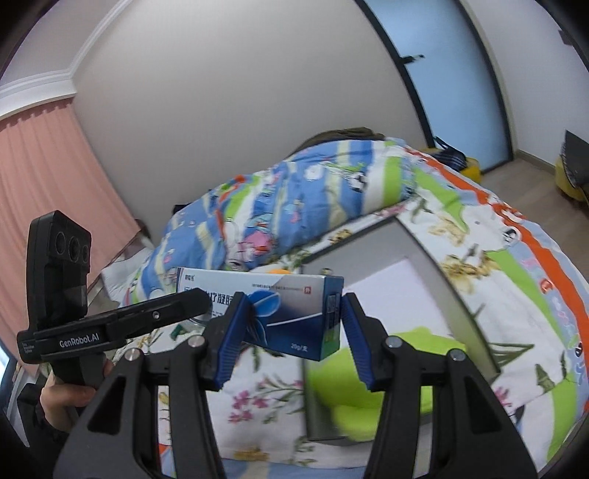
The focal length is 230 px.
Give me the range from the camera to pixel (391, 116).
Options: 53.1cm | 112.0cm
112.0cm
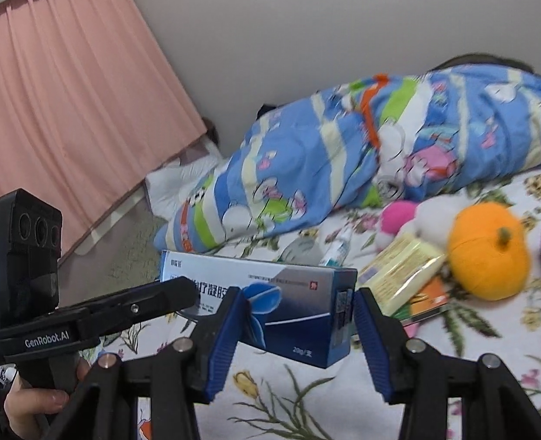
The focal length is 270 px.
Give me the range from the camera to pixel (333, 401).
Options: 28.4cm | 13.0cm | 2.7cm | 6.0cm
28.4cm
